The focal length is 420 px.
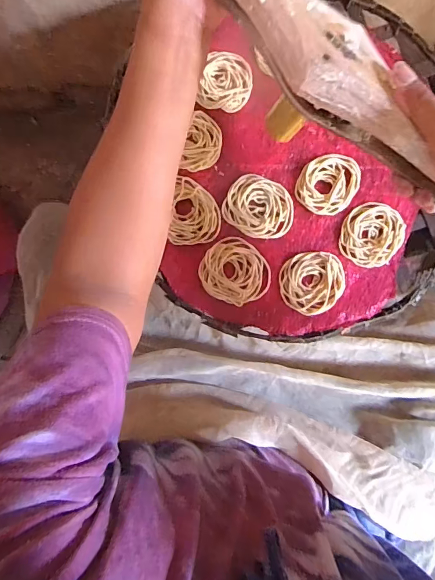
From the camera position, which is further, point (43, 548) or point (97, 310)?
point (97, 310)

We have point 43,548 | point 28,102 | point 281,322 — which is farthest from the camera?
point 28,102

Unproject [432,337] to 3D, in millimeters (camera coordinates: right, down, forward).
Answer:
(278, 61, 542)

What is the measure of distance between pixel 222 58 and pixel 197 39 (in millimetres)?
147

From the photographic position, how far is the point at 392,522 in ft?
1.63

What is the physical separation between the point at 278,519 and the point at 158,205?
10.89 inches

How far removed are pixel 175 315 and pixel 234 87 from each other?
0.29 meters

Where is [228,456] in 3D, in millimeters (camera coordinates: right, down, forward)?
(11, 163, 413)

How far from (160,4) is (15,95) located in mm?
478

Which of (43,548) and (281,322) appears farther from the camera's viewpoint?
(281,322)

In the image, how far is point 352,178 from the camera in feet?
1.55

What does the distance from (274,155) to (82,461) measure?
14.70 inches

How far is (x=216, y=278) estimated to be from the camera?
0.46 metres

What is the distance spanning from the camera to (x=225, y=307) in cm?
45.5

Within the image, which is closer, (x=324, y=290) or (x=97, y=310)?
(x=97, y=310)

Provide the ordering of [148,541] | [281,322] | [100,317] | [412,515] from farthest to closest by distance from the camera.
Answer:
1. [412,515]
2. [281,322]
3. [100,317]
4. [148,541]

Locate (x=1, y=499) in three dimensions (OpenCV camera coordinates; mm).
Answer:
(-102, 99, 199)

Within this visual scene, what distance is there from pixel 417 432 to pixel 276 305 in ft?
0.78

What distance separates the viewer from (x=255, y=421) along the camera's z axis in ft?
1.55

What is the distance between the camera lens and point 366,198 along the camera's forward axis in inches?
18.85

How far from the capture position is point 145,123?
329mm

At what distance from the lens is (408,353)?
1.693 feet

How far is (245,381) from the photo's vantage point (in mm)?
520
